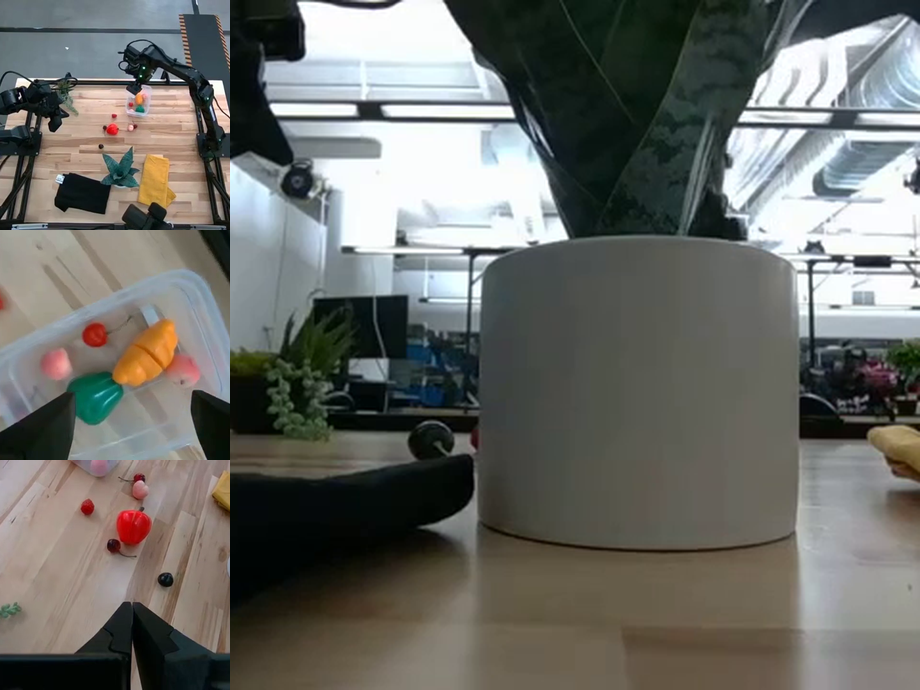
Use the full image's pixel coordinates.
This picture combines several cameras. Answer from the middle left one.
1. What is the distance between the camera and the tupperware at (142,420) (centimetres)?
approx. 27.2 cm
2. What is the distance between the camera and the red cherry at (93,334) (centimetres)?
approx. 22.6 cm
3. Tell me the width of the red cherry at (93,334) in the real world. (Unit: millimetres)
approx. 24 mm
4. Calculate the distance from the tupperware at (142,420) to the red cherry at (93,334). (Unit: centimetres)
approx. 11.5 cm
